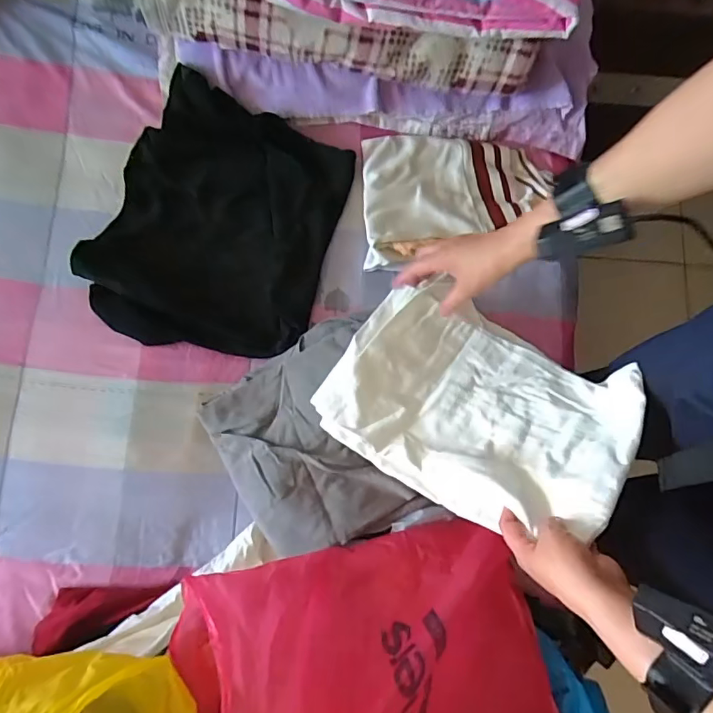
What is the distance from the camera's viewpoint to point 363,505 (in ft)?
2.05

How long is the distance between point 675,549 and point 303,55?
2.656 feet

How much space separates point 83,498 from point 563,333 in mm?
728

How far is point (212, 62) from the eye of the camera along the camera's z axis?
2.402 ft

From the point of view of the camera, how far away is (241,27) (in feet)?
2.18

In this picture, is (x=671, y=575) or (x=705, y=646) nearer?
(x=705, y=646)

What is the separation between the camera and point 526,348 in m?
0.67

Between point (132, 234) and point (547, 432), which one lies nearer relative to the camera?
point (547, 432)

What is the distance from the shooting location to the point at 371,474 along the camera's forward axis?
0.64 metres

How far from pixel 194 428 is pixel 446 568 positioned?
1.251ft

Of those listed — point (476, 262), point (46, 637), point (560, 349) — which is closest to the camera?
point (476, 262)

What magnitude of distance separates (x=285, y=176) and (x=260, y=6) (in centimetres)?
20.9

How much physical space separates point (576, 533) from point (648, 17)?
38.48 inches

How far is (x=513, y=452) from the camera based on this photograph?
58.3 centimetres

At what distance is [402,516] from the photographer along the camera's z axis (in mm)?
628

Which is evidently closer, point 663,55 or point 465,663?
point 465,663

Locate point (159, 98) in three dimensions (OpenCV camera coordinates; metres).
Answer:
(-0.310, -0.405, 0.782)

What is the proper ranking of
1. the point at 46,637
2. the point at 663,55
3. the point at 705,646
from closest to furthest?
the point at 705,646 < the point at 46,637 < the point at 663,55

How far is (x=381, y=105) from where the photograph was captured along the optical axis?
2.559ft

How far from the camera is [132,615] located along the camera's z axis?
59.6 cm

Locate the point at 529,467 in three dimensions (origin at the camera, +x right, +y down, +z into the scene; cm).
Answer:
(19.6, 12.6, 56.3)

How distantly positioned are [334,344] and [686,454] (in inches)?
15.96

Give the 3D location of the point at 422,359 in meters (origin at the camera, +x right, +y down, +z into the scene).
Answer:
(0.085, 0.004, 0.643)
